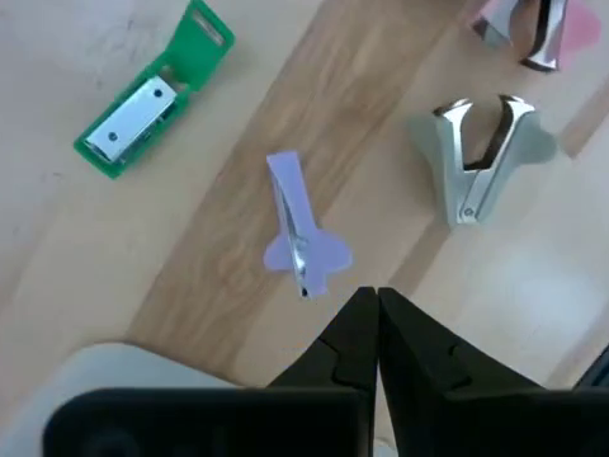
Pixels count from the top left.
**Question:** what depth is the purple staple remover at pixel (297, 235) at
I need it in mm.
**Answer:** 146 mm

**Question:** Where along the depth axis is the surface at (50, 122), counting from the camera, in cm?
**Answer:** 15.5 cm

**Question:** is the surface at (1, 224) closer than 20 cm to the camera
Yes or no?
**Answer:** yes

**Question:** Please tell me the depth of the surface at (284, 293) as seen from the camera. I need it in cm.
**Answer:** 18.7 cm

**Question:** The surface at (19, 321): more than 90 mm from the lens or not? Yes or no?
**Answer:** yes

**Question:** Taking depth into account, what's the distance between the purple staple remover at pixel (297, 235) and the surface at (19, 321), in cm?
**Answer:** 12.3 cm

